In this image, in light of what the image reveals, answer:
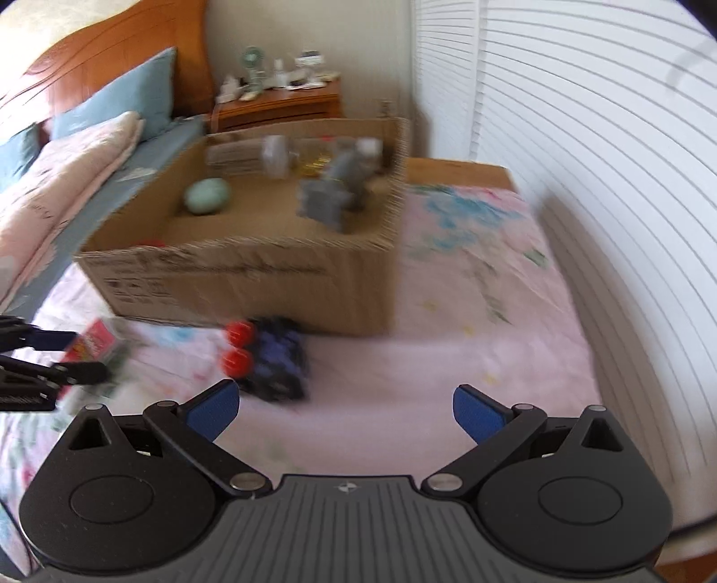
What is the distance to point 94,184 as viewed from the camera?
715mm

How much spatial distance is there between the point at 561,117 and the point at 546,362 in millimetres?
367

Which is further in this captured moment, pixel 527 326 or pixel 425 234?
pixel 425 234

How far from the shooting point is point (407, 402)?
0.188 metres

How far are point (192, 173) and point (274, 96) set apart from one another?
86.9 cm

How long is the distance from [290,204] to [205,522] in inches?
12.22

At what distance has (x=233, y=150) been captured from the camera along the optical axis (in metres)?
0.344

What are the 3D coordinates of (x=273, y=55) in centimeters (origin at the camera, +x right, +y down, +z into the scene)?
(-31.2, -106.2, 109.5)

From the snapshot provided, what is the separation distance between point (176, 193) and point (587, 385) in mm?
420

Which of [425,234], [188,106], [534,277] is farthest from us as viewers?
[188,106]

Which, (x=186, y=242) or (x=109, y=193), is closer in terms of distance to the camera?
(x=186, y=242)

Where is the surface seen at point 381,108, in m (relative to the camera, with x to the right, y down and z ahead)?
(0.155, -0.900, 1.324)

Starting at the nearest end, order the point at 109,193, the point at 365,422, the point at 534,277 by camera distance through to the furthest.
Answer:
the point at 365,422 < the point at 534,277 < the point at 109,193

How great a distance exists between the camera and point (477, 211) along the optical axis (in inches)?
12.11

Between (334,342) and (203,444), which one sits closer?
(203,444)

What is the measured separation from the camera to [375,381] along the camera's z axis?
20.0 cm

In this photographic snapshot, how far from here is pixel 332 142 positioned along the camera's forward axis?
0.333 metres

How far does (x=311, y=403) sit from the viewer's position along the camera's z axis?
0.194 m

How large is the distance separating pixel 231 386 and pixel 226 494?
71 mm

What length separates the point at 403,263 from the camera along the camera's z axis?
26.8 cm

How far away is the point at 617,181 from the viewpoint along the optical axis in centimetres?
26.1

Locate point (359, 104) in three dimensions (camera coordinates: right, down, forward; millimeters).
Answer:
(55, -910, 1305)

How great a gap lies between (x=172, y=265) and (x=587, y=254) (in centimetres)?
44.8
